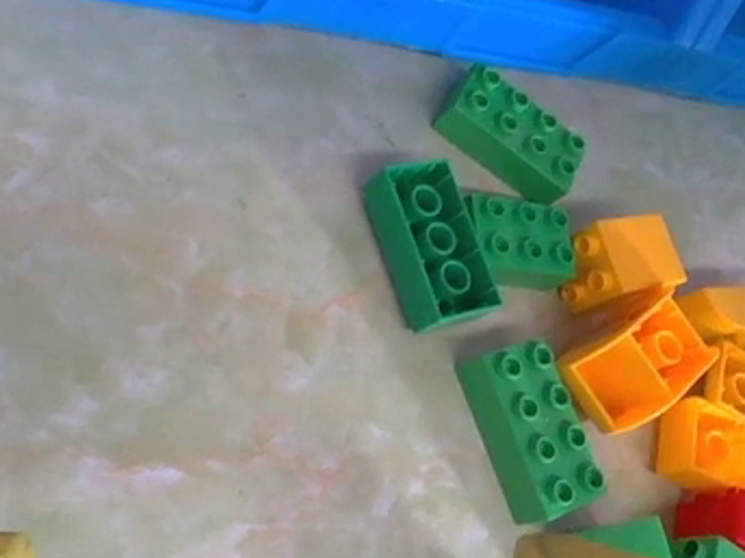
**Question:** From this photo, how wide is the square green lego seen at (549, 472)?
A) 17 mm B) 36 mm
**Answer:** B

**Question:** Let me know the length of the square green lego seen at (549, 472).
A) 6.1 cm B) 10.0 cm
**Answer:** A

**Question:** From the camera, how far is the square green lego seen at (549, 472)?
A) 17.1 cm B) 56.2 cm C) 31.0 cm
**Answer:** C

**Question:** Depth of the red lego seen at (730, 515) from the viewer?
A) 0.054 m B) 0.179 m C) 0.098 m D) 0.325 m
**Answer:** D

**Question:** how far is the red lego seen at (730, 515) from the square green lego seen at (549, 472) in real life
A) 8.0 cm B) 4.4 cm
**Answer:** A

